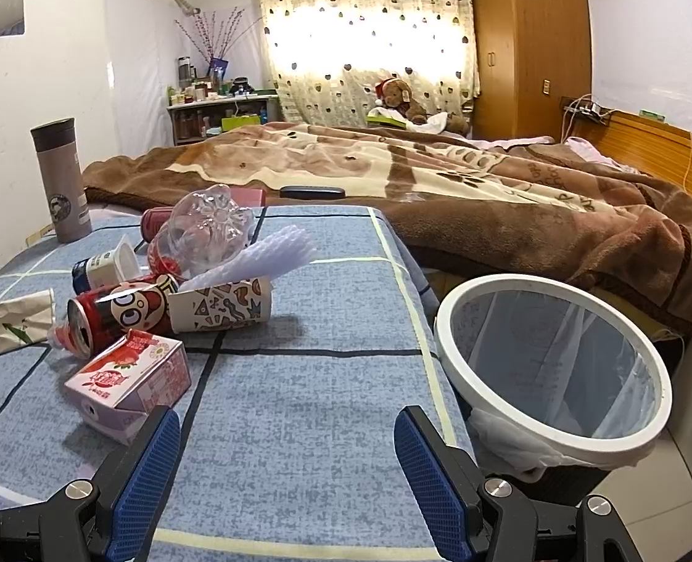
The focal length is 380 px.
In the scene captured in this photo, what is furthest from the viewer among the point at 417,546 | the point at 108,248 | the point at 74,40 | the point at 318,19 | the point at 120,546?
the point at 318,19

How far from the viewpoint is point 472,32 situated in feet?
6.970

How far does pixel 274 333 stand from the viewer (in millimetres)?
289

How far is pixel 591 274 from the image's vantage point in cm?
66.0

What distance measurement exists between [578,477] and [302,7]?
287.4cm

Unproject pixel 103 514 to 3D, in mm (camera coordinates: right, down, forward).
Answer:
(-48, 47, 55)

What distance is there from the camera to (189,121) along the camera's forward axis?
2288mm

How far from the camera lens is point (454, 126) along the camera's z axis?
239.2cm

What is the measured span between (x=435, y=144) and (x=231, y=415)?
163.7 centimetres

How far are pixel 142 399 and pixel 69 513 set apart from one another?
15.4cm

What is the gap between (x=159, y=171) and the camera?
2.854ft

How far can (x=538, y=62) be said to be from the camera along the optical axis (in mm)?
1644

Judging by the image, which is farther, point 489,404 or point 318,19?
point 318,19

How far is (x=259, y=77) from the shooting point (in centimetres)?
239.6

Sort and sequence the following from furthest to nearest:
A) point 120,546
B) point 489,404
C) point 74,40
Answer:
point 74,40 → point 489,404 → point 120,546

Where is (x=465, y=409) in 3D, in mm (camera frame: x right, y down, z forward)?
(83, 83, 237)

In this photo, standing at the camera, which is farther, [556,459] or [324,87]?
[324,87]

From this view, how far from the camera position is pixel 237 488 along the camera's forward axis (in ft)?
0.554

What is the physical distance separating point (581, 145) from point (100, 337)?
199.4cm

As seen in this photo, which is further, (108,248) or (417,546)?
(108,248)

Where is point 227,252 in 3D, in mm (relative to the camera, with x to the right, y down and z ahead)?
(-87, -22, 271)

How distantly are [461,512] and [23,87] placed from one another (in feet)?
5.699

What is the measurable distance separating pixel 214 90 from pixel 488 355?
2.600 meters
